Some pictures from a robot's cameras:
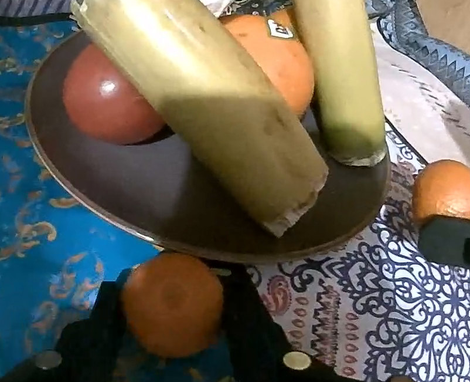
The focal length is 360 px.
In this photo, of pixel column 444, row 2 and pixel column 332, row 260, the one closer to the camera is pixel column 332, row 260.
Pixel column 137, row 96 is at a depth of 13.2 cm.
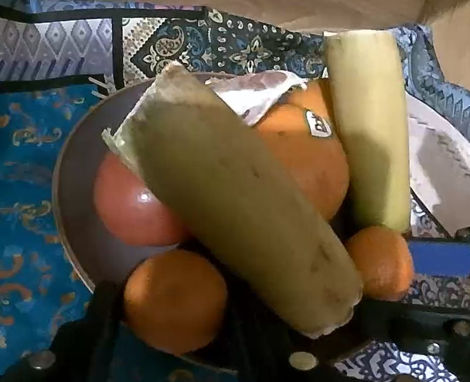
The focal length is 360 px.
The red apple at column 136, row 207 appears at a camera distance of 12.9 cm.
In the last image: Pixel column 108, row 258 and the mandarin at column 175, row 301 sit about 5.1 cm from each other.
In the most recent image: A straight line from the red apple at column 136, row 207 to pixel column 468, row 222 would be 25.5 cm long.
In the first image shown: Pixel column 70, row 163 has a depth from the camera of 13.2 cm.
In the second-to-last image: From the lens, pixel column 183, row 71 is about 10.5 cm away.
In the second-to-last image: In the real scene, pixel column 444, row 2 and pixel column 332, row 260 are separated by 39.2 cm, point to point.
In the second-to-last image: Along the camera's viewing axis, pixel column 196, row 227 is 13.6 cm out.
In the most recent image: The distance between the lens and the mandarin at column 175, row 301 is 10.1 cm.
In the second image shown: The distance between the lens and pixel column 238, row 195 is 10.4 cm.
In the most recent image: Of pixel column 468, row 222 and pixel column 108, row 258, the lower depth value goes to pixel column 108, row 258.
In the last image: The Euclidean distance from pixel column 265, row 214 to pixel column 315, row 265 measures 2.6 cm.
